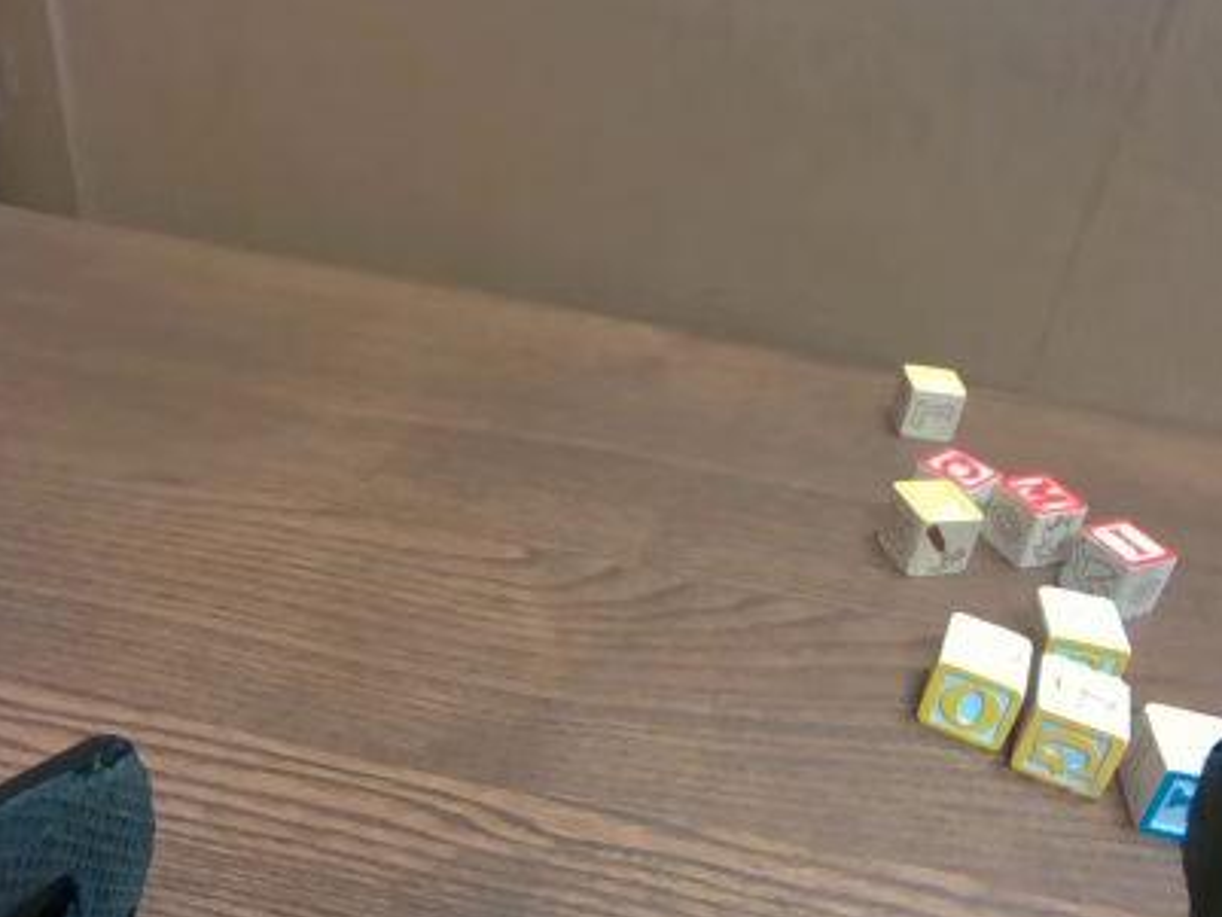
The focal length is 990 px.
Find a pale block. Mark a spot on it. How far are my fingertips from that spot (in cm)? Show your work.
Where the fingertips would meet: at (648, 794), depth ~ 9.5 cm
Pale block: at (973, 696), depth ~ 33.6 cm
Ahead = object depth - fingertip depth = 33.6 - 9.5 = 24.1 cm
Right of the fingertips ~ 10.8 cm
Down from the fingertips ~ 5.2 cm
Total distance = sqrt(ahead**2 + right**2 + down**2) = sqrt(24.1**2 + 10.8**2 + 5.2**2) = 26.9 cm
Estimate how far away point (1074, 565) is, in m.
0.42
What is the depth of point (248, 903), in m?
0.26
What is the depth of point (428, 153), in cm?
61.7
